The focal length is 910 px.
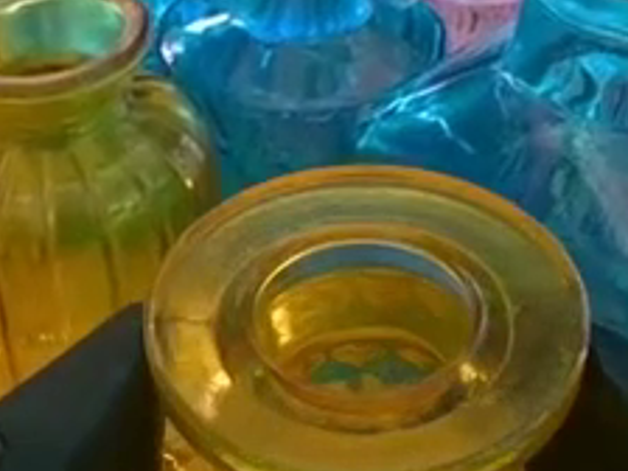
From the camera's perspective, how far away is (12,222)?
14.1 centimetres

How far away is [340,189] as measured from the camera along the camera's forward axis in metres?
0.104

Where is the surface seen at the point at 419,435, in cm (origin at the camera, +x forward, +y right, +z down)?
(8.3, 0.9, 1.8)

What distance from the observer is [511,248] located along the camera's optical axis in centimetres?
9.9

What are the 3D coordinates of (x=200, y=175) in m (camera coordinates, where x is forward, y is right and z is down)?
(0.155, -0.020, -0.010)

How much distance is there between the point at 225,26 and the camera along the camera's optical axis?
0.185 metres

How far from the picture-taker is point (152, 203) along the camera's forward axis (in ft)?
0.487

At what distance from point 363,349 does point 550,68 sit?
5.9cm

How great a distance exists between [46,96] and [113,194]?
21mm

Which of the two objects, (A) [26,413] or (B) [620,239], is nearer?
(A) [26,413]

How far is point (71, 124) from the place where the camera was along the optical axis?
0.137 m

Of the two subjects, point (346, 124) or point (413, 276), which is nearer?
point (413, 276)

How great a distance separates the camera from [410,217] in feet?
0.331

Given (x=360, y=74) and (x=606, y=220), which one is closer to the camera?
(x=606, y=220)

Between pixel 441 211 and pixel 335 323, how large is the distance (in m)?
0.017

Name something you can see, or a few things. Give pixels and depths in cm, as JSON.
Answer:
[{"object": "yellow vase", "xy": [363, 340], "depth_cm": 10.0}]

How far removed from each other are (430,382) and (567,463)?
0.017 meters

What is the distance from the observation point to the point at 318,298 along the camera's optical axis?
0.323ft
